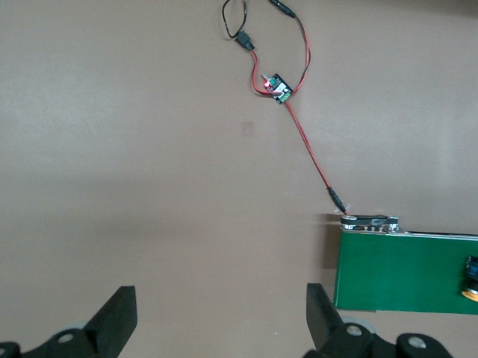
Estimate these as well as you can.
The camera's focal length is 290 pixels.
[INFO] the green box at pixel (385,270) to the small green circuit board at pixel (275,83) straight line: 0.41 m
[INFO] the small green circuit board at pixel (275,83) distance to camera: 0.55 m
